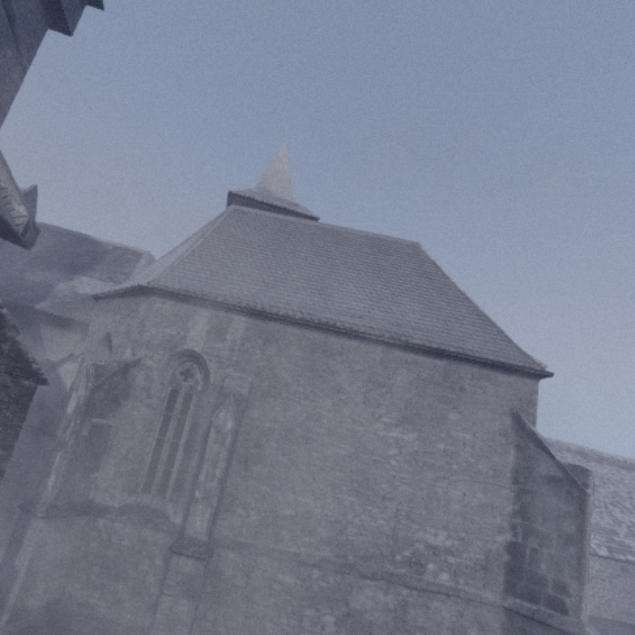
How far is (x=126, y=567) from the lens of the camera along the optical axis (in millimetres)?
8429

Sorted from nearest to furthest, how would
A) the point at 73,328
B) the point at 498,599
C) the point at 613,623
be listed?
1. the point at 498,599
2. the point at 73,328
3. the point at 613,623

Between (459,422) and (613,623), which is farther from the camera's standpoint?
(613,623)

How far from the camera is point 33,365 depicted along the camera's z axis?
20.4 ft

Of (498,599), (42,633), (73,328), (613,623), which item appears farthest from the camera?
(613,623)

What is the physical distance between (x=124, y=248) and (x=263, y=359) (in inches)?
479

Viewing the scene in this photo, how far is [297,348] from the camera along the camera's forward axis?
10368 millimetres

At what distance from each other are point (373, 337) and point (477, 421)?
3.13 m

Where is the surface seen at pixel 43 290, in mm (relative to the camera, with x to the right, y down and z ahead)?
(-10126, -988, 14557)

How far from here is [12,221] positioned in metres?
6.05

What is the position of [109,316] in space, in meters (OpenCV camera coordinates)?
(-5.77, -0.01, 11.04)

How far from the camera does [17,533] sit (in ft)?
24.9

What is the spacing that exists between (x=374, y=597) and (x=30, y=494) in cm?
881

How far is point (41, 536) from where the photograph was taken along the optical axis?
24.8 feet

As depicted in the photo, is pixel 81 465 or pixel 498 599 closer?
pixel 81 465

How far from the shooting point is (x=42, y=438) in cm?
1043

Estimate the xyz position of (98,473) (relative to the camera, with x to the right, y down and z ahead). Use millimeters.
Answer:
(-4948, 3528, 8875)

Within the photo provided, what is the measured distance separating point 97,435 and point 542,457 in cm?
994

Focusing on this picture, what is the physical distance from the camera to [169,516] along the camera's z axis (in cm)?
898

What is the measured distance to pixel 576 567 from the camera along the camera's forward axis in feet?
28.7

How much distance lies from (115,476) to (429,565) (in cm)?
728

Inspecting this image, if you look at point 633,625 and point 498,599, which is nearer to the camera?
point 498,599

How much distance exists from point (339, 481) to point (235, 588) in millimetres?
3145
